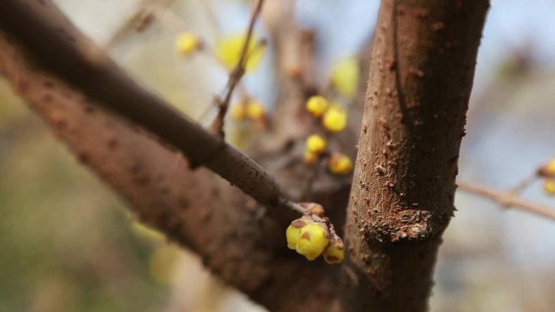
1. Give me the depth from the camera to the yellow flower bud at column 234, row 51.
0.435 meters or so.
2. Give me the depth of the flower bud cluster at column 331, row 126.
0.321 meters or so.
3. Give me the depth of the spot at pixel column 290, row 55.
0.414 meters or so.
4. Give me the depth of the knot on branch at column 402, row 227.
0.248 meters or so.
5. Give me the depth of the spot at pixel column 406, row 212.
0.247 meters or so.
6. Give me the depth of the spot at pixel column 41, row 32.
0.194 meters or so.
